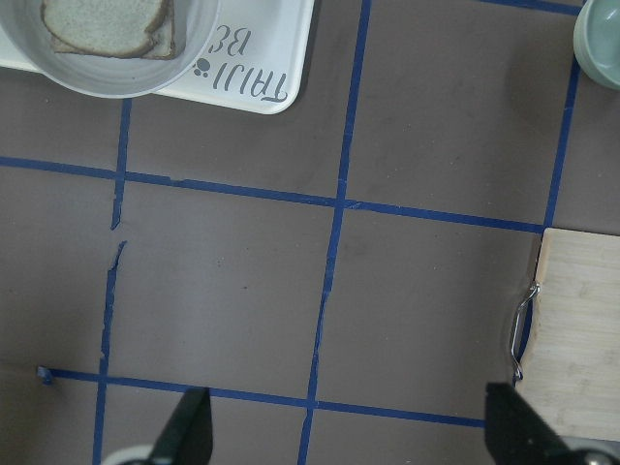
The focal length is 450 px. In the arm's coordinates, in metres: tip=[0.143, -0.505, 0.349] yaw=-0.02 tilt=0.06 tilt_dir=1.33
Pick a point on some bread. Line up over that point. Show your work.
Bread: at (104, 28)
Spot straight below the gripper: (319, 267)
Offset right in the image: about -0.201 m
Offset up in the image: about 0.242 m
Image right, in the arm's axes = (cos(yaw), sin(yaw)) = (cos(-0.02), sin(-0.02)) = (1.000, -0.020)
Image up, in the arm's axes = (-sin(yaw), cos(yaw)) = (0.020, 1.000)
Move = offset right * image right + offset up * image up = -0.201 * (1.000, -0.020) + 0.242 * (0.020, 1.000) = (-0.196, 0.246) m
Goal = tip + move = (0.143, -0.505) + (-0.196, 0.246) = (-0.053, -0.259) m
Length of the move = sqrt((-0.196)^2 + 0.246^2) = 0.315 m
Lined up already (within 0.02 m)? 0.315 >= 0.02, so no
